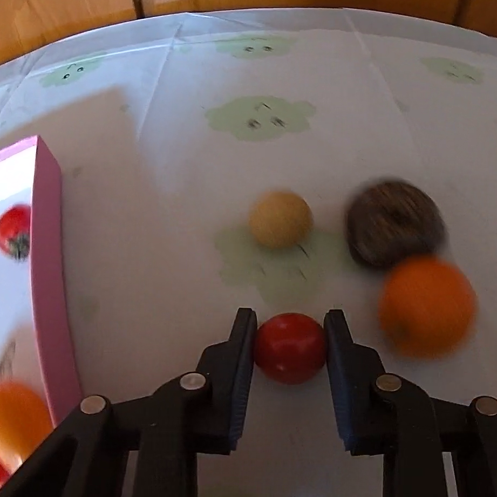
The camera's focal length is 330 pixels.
To get the orange seen at <426, 307> out of the picture by the shortest sideways route, do I slide it right or left?
Right.

From the camera's view, would pushing the dark wrinkled fruit seen at <394, 225> on its right side make it slide toward the tan ball?
Yes.

Is less or more of the orange seen at <426, 307> found on the photo's right half than on its left half?
More.

Assuming x increases rightward, does the pink tray seen at <48, 264> have a larger x-coordinate than the image's centre pixel?
No.

Hit the dark wrinkled fruit seen at <394, 225> sideways toward the farthest side edge of the frame. Which way is that, left or right?
Left.

